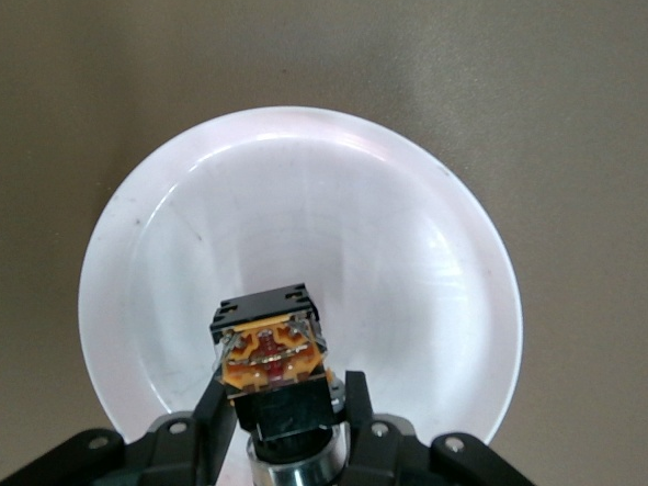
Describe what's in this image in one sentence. A black gripper holds a small black and orange part with a clear housing over a round white dish on a plain brownish-grey surface.
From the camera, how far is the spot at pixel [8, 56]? Roughly 18.4 cm.
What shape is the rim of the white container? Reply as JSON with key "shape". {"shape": "round"}
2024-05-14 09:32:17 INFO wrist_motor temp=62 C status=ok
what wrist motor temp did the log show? The log shows a wrist motor temperature of 62 C.
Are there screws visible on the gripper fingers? Yes, there are screw heads visible on the black fingers.
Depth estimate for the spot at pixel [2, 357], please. Roughly 21.3 cm.
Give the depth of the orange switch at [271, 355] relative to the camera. Roughly 13.2 cm.
